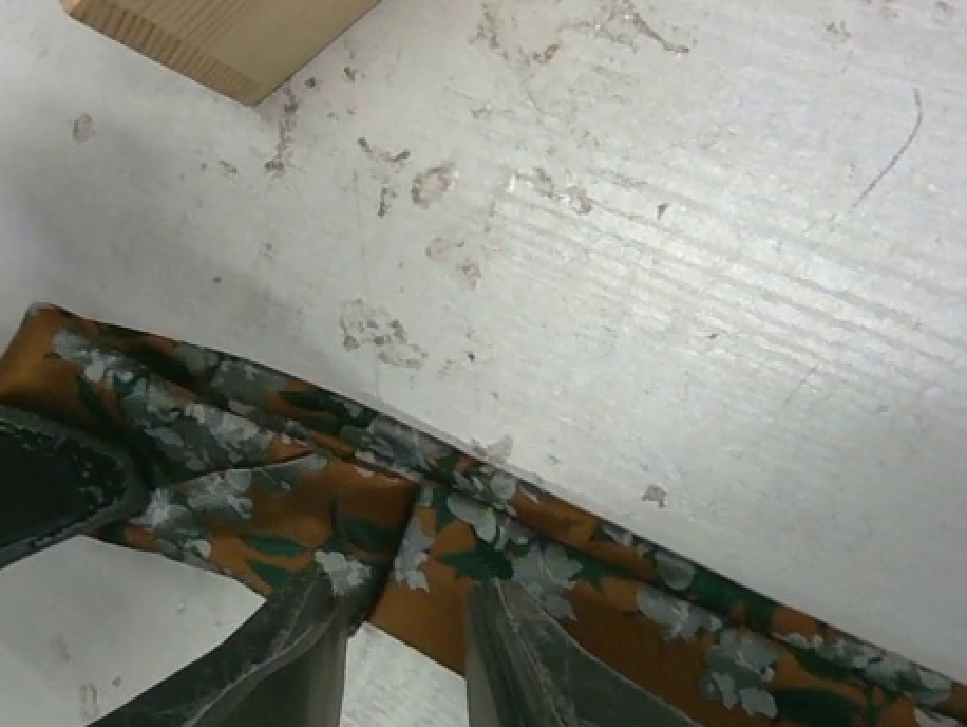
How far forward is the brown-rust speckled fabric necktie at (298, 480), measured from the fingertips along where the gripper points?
Around 0.032 metres

